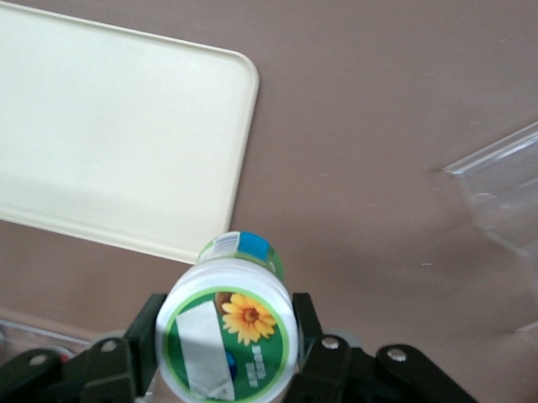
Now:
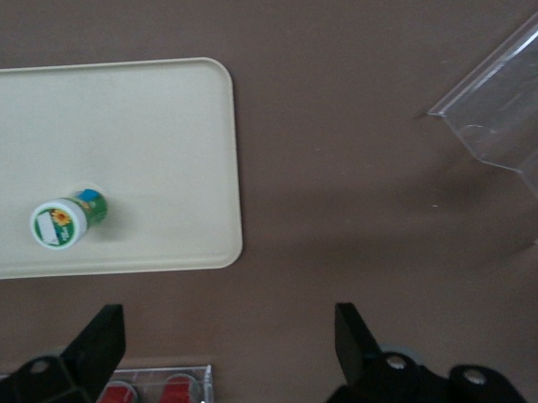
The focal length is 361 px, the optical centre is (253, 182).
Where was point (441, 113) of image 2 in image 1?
[458, 172]
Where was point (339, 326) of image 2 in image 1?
on the gripper
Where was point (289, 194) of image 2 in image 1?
[283, 211]
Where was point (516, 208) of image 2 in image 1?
[509, 290]
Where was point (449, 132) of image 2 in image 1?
[461, 194]
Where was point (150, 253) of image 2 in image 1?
[130, 230]
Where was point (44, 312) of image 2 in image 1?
[11, 259]
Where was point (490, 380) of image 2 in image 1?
on the gripper
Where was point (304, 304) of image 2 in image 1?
hidden
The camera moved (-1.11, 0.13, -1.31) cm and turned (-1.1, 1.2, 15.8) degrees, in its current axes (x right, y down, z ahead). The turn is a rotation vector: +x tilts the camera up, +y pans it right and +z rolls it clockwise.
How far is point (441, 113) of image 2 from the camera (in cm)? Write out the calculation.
In image 1: (458, 172)
Lens distortion: small
Corrected for the turn = (458, 172) rotated by (1.1, -1.2, -15.8) degrees = (437, 111)
Shift in x = 437 - 441 = -4 px, too small to triangulate
Depth by eye ≈ 45.2 cm
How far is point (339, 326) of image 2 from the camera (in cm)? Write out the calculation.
In image 1: it moves with the camera, so can't triangulate
Depth by eye ≈ 13.2 cm
